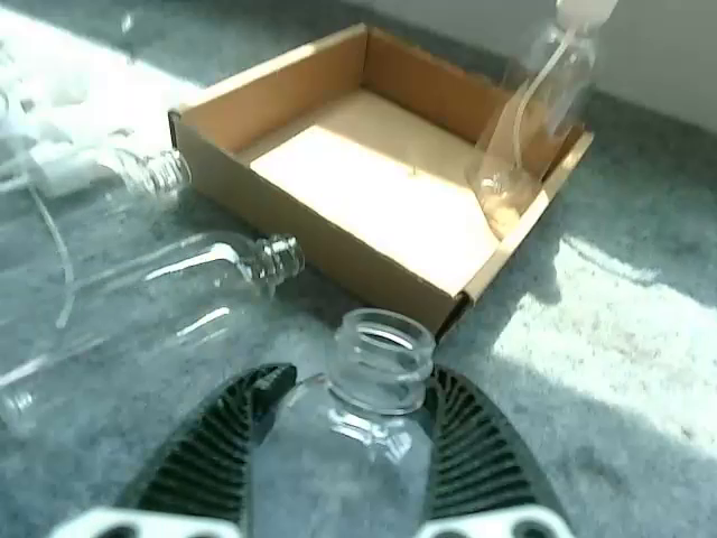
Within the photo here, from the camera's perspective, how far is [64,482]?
15.9 centimetres

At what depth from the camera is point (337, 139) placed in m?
0.293

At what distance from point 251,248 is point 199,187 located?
6.5 cm

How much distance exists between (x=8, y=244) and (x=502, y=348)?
0.213 metres

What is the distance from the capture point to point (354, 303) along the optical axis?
0.221 metres

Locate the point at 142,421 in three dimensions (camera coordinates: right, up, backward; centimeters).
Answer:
(-7.9, -5.2, -17.5)

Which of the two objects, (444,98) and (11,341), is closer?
(11,341)

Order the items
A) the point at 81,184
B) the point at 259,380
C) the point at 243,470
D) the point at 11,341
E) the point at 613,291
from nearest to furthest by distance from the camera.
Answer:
the point at 243,470 → the point at 259,380 → the point at 11,341 → the point at 81,184 → the point at 613,291

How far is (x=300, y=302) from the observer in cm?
21.7

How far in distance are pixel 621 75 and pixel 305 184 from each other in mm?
275

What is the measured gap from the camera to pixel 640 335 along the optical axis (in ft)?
0.785

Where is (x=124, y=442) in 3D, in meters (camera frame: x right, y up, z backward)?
(-0.082, -0.058, -0.169)

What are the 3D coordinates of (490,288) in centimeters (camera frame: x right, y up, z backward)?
(5.7, -0.9, -24.2)

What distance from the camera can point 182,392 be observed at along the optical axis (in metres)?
0.183

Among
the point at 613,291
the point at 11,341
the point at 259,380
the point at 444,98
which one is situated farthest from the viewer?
the point at 444,98

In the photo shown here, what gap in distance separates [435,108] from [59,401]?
24.9cm

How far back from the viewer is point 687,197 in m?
0.321

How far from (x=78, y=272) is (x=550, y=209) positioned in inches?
9.44

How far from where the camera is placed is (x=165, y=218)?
234mm

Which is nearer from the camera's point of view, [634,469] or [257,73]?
[634,469]

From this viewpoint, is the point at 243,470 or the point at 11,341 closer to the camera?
the point at 243,470

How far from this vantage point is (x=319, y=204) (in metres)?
0.256

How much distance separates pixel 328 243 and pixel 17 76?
218mm
